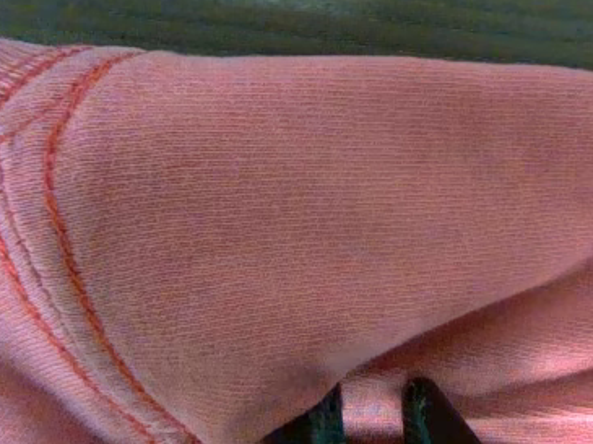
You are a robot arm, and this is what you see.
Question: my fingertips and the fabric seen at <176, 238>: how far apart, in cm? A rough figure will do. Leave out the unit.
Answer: 4

